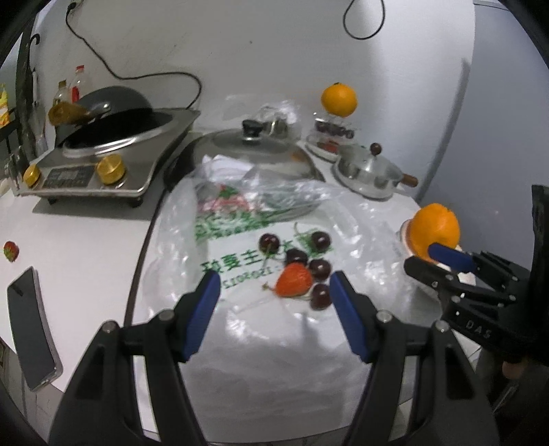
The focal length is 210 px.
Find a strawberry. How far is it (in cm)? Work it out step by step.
Position in the image: (294, 282)
Edges: (284, 297), (305, 266)
Span in the image = √((305 − 284)² + (297 − 266)²) = 37 px
Actual span ≈ 3.8 cm
Depth = focal length × actual span / span in the image = 210 × 3.8 / 37 = 21.6 cm
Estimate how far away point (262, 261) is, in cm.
25.0
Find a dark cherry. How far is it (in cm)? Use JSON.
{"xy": [321, 301], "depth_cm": 19.8}
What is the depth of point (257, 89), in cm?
53.7
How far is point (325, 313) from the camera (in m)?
0.21
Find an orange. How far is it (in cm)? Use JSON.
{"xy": [338, 100], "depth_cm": 43.6}
